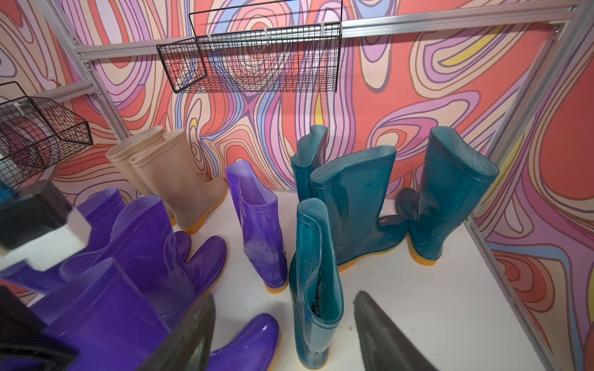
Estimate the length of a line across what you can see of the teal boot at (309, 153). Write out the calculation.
Physical size ~ 16.1 cm
Endpoints: (297, 191), (319, 125)
Size in the image = sqrt((319 - 297)**2 + (191 - 125)**2) = 70 px
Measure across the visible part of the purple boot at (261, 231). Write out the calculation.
Physical size ~ 29.4 cm
Endpoints: (245, 161), (276, 293)
Size in the image = sqrt((276 - 245)**2 + (293 - 161)**2) = 136 px
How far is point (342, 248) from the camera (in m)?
0.473
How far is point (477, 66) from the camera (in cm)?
47.5
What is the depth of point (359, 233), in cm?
46.6
